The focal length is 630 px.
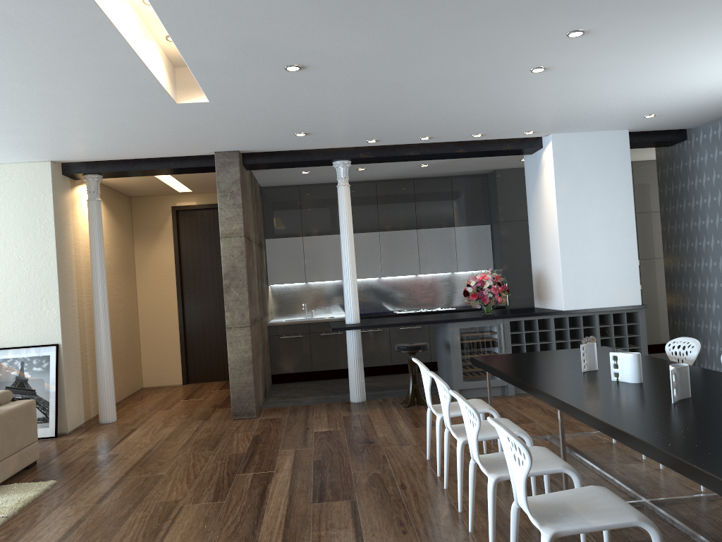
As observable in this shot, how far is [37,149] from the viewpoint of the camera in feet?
20.7

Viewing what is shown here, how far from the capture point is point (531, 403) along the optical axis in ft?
22.1

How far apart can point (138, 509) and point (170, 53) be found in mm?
3346

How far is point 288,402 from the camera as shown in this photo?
305 inches

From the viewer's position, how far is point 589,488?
2.82 meters

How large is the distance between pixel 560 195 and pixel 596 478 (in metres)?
3.86

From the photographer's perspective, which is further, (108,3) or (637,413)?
(108,3)

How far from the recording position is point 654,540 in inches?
95.0

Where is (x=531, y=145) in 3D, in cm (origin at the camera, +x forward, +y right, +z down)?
(755, 206, -151)

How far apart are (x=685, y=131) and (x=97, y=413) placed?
8047 mm

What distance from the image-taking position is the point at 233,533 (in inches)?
147

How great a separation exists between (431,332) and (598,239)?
3009 millimetres

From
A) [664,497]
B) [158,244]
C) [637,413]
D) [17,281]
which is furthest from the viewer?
[158,244]

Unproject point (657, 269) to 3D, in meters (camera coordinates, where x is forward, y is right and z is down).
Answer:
(9.67, 4.59, -0.02)

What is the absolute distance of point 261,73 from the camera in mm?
4518

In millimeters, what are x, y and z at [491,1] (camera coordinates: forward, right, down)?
(3586, 750, -1543)

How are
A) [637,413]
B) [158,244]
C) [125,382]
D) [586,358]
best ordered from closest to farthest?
[637,413], [586,358], [125,382], [158,244]

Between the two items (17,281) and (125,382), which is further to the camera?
(125,382)

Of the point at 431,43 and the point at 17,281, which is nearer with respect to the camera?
the point at 431,43

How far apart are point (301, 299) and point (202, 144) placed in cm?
398

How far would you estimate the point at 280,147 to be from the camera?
277 inches

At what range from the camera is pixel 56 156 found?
668 cm

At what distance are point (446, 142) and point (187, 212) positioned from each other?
454cm
